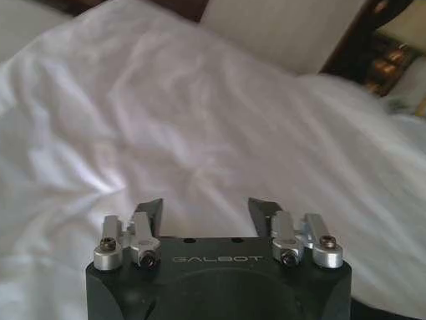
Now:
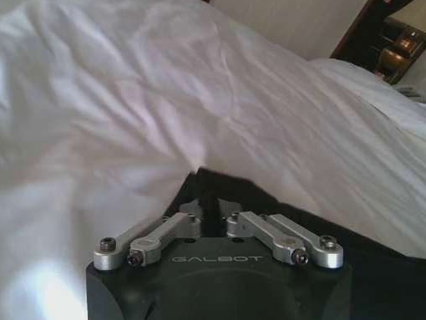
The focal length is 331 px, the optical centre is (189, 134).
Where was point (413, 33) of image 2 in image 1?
[402, 46]
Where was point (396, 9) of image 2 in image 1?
[385, 22]
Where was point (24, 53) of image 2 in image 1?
[4, 130]
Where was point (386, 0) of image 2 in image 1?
[376, 10]
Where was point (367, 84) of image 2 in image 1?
[353, 104]
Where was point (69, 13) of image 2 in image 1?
[52, 70]
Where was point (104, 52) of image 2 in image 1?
[83, 111]
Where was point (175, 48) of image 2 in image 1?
[155, 94]
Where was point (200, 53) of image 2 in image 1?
[180, 94]
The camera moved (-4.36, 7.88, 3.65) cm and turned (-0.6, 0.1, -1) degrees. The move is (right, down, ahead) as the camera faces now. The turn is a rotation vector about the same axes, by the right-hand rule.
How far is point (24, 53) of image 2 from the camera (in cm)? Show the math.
Match in image 1: (4, 130)
Lens distortion: small
Without the rotation = (4, 130) rotated by (0.6, -0.1, 1) degrees = (3, 123)
Disparity in y = 123 - 53 = 70 px
Pixels from centre = 123 - 134 = -11 px
Depth = (focal length * move down - pixels from centre * move ahead) / disparity = (331 * 7.88 - (-11) * 3.65) / 70 = (2608.28 - (-40.15)) / 70 = 2648.43 / 70 = 37.8 cm
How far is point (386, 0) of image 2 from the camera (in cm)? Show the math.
Match in image 1: (376, 10)
Lens distortion: small
Without the rotation = (376, 10) rotated by (0.6, -0.1, 1) degrees = (378, 9)
Disparity in y = 9 - 0 = 9 px, too small to triangulate
Depth by eye: about 326.9 cm
